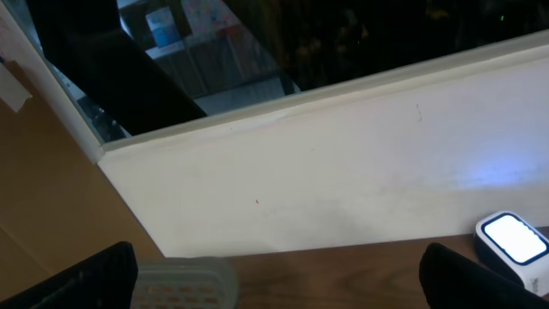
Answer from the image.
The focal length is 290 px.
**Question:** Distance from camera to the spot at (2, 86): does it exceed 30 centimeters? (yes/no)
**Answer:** Yes.

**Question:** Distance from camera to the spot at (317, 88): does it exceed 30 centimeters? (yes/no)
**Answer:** Yes.

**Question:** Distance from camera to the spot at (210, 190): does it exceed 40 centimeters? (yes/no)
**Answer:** Yes.

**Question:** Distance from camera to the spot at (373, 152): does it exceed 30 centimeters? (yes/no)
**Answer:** Yes.

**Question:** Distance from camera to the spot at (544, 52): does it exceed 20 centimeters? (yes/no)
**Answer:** Yes.

